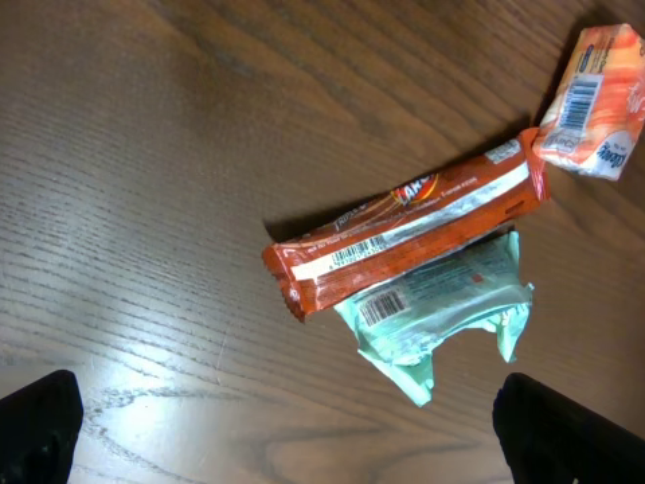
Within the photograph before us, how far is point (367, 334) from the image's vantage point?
9.92 inches

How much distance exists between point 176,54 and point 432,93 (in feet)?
0.455

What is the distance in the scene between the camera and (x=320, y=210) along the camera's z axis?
0.252 metres

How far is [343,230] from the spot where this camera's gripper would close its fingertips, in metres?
0.153

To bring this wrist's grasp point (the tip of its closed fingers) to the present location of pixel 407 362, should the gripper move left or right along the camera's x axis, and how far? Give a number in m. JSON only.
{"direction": "right", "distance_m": 0.056}

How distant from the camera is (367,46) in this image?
0.231 m

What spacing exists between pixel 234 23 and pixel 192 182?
0.081 meters

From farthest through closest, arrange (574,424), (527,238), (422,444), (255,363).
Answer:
(422,444)
(527,238)
(255,363)
(574,424)

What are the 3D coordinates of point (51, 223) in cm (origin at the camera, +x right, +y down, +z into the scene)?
(-13.8, -0.9, 21.1)

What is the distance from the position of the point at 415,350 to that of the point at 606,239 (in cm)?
18.1

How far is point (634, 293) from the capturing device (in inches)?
13.75

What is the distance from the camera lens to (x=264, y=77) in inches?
8.66

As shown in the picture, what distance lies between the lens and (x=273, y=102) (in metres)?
0.225

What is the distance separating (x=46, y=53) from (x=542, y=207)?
0.297 meters

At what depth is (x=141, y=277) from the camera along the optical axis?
233 mm

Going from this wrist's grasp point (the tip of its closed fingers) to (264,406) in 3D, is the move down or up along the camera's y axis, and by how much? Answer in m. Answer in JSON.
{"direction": "down", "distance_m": 0.075}

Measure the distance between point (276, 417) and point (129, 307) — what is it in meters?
0.124

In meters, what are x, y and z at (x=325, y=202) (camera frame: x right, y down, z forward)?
(0.001, -0.023, 0.251)

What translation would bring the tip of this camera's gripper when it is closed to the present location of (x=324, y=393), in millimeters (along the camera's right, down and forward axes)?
(10, 68, 200)

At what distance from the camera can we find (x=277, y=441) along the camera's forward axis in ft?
0.974

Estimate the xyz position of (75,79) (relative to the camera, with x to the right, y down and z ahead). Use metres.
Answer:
(-0.116, -0.076, 0.195)

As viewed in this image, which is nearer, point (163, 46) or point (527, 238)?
point (163, 46)

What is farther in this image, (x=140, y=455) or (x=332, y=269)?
(x=140, y=455)

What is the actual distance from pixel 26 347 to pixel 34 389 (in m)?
0.185

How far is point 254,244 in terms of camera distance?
24.7 cm

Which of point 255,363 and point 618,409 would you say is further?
point 618,409

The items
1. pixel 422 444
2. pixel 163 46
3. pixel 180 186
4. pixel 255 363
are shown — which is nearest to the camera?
pixel 163 46
